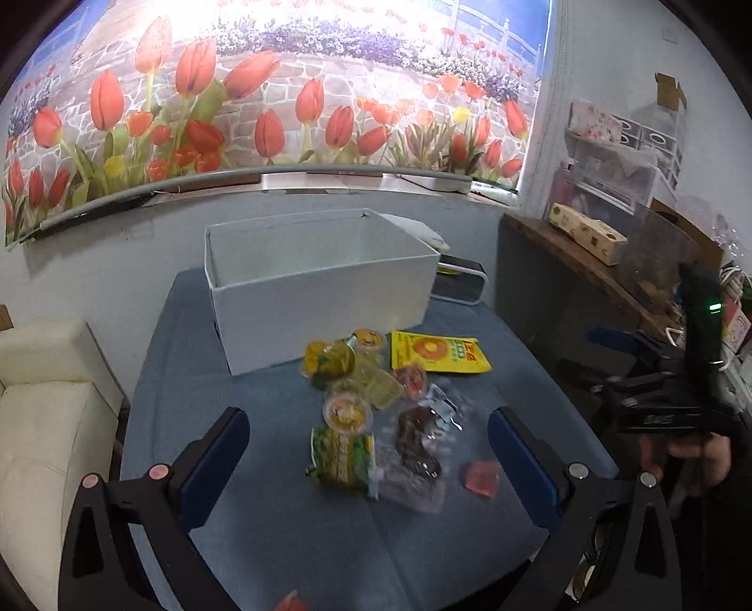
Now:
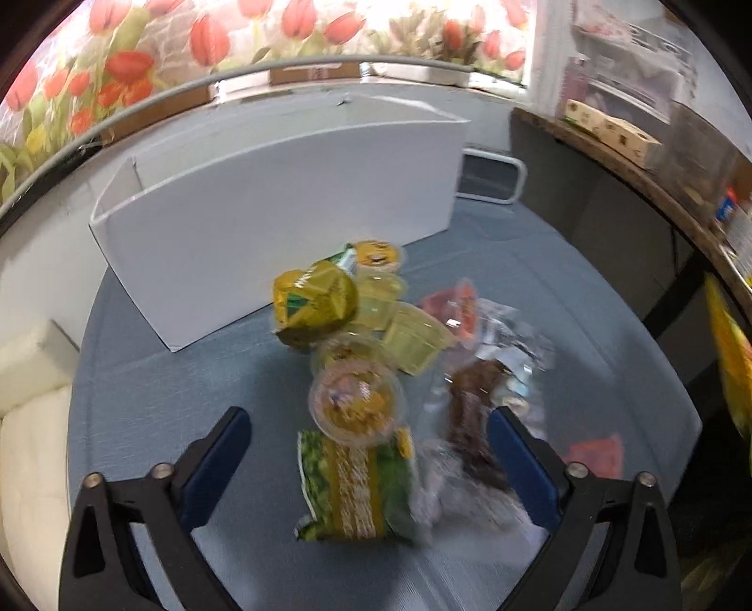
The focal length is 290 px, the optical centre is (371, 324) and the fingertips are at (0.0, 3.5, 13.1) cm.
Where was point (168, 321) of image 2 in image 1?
[238, 355]
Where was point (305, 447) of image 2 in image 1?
[315, 434]
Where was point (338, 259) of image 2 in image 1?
[347, 340]
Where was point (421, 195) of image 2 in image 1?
[403, 302]
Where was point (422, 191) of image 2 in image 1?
[404, 300]
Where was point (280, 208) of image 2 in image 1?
[318, 305]
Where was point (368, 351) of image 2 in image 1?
[356, 391]
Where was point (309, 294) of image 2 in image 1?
[330, 356]
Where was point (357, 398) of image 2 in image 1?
[347, 412]
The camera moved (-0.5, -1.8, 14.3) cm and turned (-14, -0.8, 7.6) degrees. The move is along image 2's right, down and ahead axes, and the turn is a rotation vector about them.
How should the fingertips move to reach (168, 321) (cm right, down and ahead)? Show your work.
In image 1: (238, 355)
Lens distortion: too large to triangulate
Depth ≈ 16.5 cm
Right of the camera ≈ -14.0 cm
Down from the camera ≈ -0.3 cm
From the fingertips = (right, down, depth) - fingertips = (-14.0, -0.3, 16.5) - (0.0, 3.5, 13.1) = (-14.0, -3.8, 3.4) cm
Would closing now pinch that exact spot? no
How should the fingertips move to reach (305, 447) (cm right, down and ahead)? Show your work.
In image 1: (315, 434)
Lens distortion: small
Without the rotation = (315, 434) rotated by (14, 0.8, -7.6) degrees = (332, 364)
Parallax in y = 364 - 447 = -83 px
Pixels from centre = 364 - 324 = 40 px
Depth = (focal length * move down - pixels from centre * move ahead) / parallax = (290 * (-1.8) - 40 * 14.3) / (-83) = (-522 - 572) / (-83) = -1094 / (-83) = 13.2 cm
Right of the camera ≈ -3.2 cm
Down from the camera ≈ 6.0 cm
From the fingertips = (right, down, depth) - fingertips = (-3.2, 6.0, 13.2) - (0.0, 3.5, 13.1) = (-3.2, 2.5, 0.1) cm
Would closing now pinch that exact spot? no
